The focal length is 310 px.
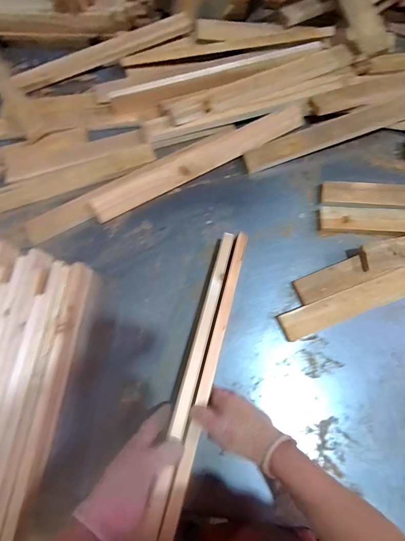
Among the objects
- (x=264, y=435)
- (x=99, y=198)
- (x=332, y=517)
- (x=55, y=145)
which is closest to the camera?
(x=332, y=517)

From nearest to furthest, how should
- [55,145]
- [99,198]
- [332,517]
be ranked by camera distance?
1. [332,517]
2. [99,198]
3. [55,145]

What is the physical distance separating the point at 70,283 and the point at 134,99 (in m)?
0.430

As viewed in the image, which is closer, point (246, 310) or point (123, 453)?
point (123, 453)

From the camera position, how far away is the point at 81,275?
57.4cm

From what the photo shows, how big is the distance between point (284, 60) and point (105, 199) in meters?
0.512

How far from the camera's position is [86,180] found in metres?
0.702

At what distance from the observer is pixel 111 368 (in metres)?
0.558

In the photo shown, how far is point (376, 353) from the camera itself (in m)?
0.554

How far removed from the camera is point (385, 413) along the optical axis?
527 millimetres

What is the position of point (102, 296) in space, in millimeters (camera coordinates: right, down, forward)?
(-195, 51, 609)

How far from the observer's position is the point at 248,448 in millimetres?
399

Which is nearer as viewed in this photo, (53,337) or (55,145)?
(53,337)

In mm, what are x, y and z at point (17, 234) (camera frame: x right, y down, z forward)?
(-385, -74, 648)

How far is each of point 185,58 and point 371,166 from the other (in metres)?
0.529

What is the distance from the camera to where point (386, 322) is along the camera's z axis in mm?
565

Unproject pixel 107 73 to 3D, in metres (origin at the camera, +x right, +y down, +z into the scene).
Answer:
(-0.243, -0.505, 0.799)

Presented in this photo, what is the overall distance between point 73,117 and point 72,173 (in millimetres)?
136

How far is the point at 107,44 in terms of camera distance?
780 millimetres

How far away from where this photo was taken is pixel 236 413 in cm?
44.2

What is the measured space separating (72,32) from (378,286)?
99.9 centimetres

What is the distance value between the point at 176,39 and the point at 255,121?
328 millimetres

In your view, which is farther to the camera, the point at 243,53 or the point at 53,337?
the point at 243,53
